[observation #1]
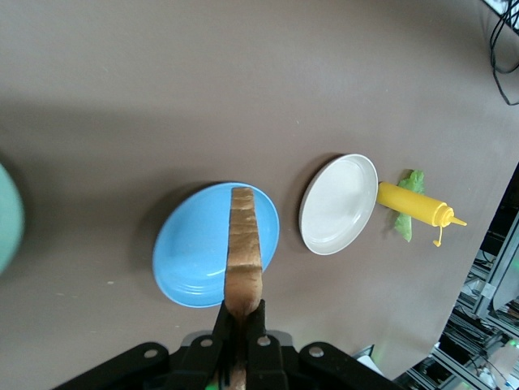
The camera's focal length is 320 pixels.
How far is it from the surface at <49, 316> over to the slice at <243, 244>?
roughly 34.0 centimeters
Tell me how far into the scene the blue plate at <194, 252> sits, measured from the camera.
roughly 45.5 centimeters
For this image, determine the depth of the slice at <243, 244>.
roughly 16.7 centimeters
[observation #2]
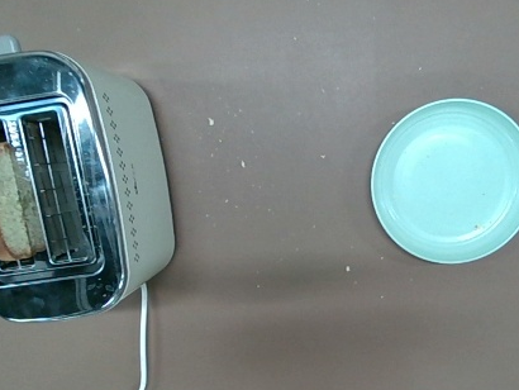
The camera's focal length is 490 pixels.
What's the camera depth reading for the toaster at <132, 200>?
roughly 50.1 centimeters
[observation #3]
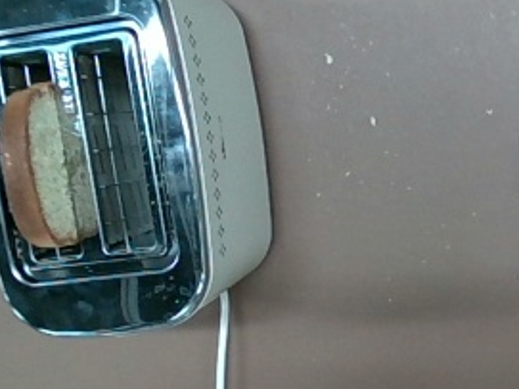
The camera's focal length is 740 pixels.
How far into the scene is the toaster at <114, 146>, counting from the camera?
roughly 52.5 centimeters
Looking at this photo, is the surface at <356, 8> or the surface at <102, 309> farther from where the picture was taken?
the surface at <356, 8>
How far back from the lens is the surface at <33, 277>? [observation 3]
roughly 52.9 centimeters
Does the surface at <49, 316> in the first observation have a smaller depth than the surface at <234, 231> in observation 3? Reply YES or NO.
YES
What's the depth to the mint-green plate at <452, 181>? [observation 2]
roughly 58.6 centimeters
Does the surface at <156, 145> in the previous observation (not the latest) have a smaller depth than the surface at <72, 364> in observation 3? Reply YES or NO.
YES
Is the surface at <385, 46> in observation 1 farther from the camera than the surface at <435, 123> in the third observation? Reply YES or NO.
NO
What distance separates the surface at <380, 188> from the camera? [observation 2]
roughly 59.1 centimeters
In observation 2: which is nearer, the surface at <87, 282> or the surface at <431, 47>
the surface at <87, 282>
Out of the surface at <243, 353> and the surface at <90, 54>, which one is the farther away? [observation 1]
the surface at <90, 54>
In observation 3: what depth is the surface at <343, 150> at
roughly 64.7 centimeters
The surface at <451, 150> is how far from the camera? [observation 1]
roughly 81.5 centimeters
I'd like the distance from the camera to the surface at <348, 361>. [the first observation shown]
roughly 10.5 centimeters
